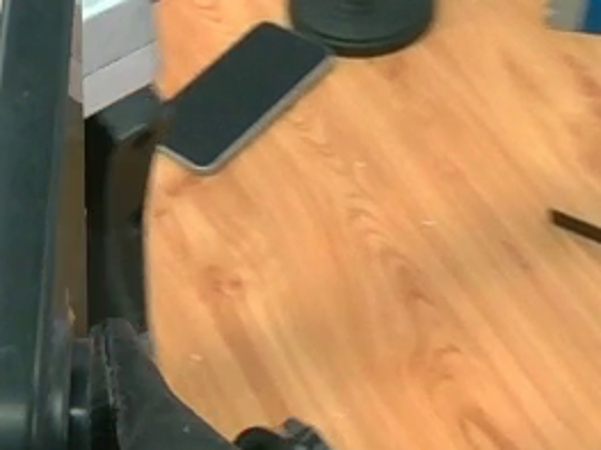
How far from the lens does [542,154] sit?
0.692m

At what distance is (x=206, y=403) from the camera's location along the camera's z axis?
1.884 ft

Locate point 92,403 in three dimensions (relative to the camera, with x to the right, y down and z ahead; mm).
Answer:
(-22, 19, 102)

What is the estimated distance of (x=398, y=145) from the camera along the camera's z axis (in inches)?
27.56

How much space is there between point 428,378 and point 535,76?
26.1 centimetres

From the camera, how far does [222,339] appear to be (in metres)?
0.602

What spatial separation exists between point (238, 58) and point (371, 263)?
0.206m

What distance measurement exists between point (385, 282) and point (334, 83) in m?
0.179

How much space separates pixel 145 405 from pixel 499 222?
0.574 m

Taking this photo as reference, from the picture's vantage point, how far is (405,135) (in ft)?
2.310

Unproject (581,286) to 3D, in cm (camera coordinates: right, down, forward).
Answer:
(16.0, 3.6, 62.6)

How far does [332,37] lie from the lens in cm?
75.2

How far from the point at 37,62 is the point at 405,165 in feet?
1.964

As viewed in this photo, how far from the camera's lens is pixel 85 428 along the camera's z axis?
95 millimetres

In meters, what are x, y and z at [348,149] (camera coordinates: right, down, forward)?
(0.030, -0.052, 0.696)

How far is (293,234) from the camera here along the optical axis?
65.1cm

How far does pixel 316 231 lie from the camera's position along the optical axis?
0.652m

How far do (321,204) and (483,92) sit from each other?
152mm
